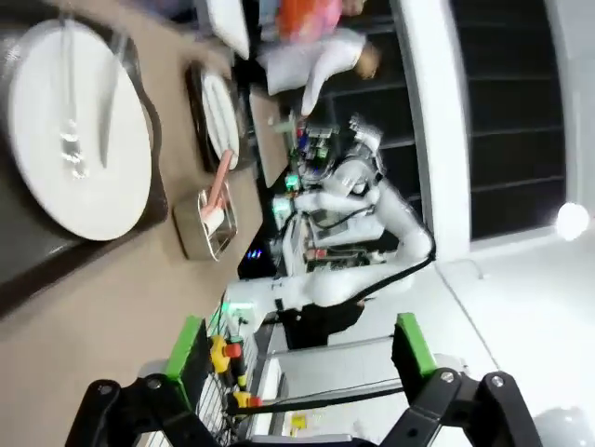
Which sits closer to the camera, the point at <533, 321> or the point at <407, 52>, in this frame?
The point at <533, 321>.
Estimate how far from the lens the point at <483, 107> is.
3.95 metres.
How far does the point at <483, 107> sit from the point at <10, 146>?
4.94 metres.
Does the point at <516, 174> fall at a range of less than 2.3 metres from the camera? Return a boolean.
False
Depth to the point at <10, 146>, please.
0.22 metres.
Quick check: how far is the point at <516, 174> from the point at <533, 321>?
2.19 metres.
